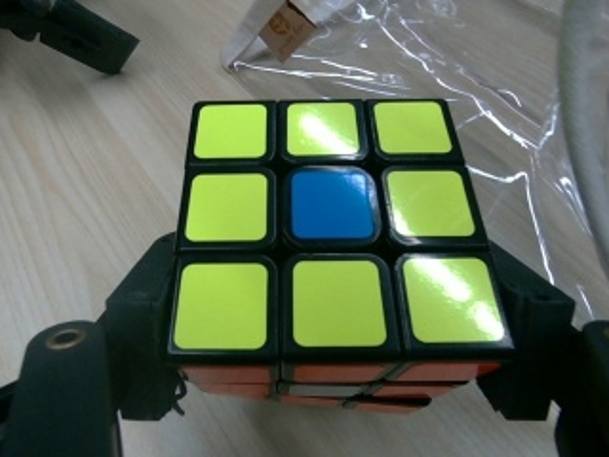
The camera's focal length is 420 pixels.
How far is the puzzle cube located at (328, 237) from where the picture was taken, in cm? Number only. 6.5
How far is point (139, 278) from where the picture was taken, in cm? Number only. 6.8
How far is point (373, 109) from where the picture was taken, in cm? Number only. 7.8
